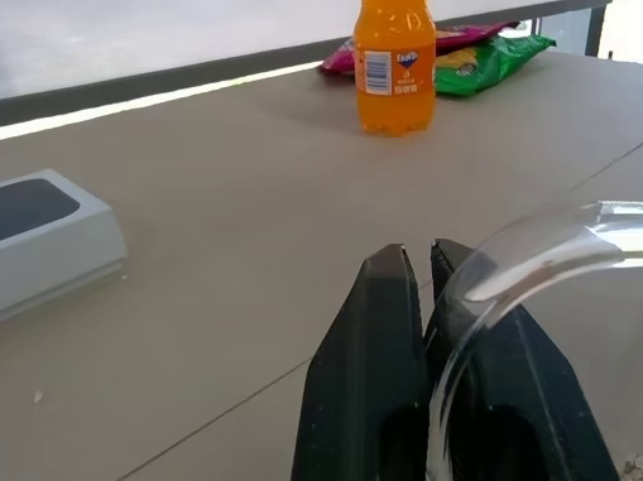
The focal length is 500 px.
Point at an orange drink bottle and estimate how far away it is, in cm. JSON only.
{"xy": [396, 30], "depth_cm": 36.5}
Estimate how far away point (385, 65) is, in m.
0.374
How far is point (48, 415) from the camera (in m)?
0.172
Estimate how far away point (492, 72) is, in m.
0.512
